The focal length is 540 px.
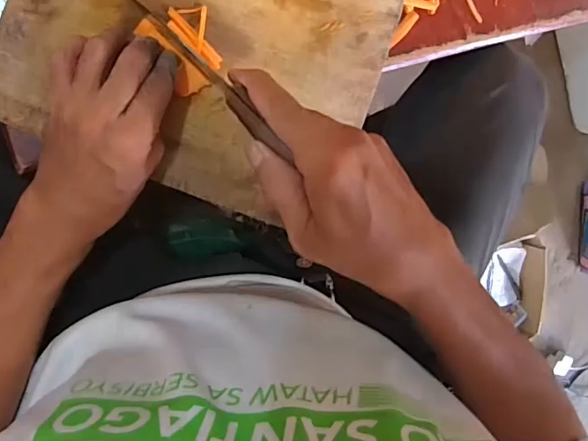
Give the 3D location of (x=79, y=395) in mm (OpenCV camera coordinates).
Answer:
(-113, 99, 270)

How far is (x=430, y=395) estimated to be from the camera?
31.3cm

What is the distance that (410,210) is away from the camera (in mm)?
325

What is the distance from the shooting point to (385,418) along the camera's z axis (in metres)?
0.270

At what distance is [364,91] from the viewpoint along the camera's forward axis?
0.426 m

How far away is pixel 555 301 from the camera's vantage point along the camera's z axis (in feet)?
3.845

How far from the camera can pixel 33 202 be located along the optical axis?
13.34 inches

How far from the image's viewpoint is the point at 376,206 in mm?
311

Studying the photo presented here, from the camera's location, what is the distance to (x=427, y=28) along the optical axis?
1.516 feet

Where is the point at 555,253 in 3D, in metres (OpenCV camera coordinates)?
(0.609, 0.085, 1.141)

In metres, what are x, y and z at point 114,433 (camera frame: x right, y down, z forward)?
(-0.081, 0.104, 0.235)

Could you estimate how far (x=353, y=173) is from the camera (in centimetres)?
30.3
